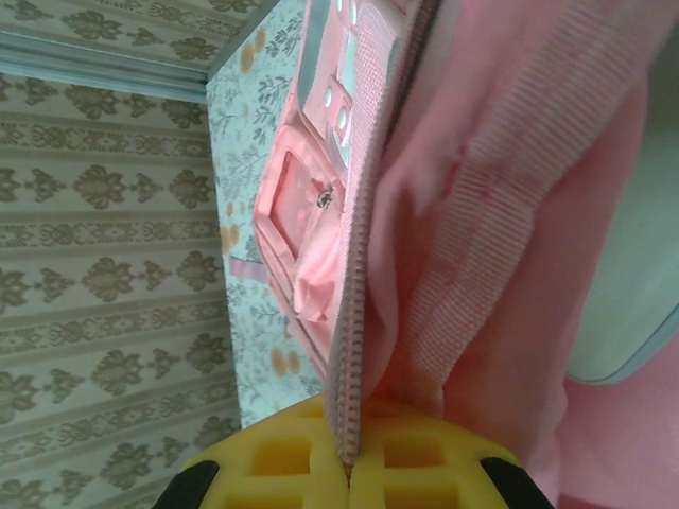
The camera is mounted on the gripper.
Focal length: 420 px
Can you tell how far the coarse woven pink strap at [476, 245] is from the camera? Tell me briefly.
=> The z-distance from the camera to the coarse woven pink strap at [476, 245] is 8.3 centimeters.
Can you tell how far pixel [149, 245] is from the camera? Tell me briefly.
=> The z-distance from the camera to pixel [149, 245] is 66.2 centimeters.
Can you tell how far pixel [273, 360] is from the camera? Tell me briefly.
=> The z-distance from the camera to pixel [273, 360] is 55.6 centimeters.
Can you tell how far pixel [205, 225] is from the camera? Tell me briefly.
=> The z-distance from the camera to pixel [205, 225] is 72.0 centimeters.
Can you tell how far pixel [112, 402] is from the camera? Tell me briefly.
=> The z-distance from the camera to pixel [112, 402] is 61.2 centimeters.
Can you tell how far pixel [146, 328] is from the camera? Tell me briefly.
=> The z-distance from the camera to pixel [146, 328] is 64.9 centimeters.
